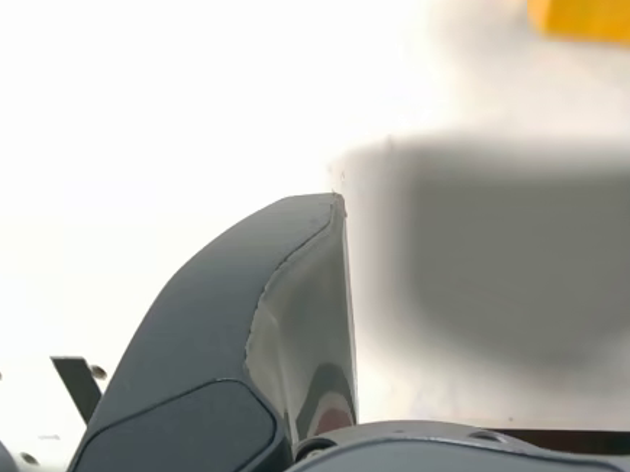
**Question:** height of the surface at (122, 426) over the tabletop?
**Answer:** 0.142m

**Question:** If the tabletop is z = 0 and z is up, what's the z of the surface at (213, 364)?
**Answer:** 0.131m

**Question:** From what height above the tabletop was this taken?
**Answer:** 0.186m

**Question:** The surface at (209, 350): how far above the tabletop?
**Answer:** 0.128m

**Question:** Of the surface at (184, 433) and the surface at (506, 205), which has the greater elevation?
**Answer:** the surface at (184, 433)

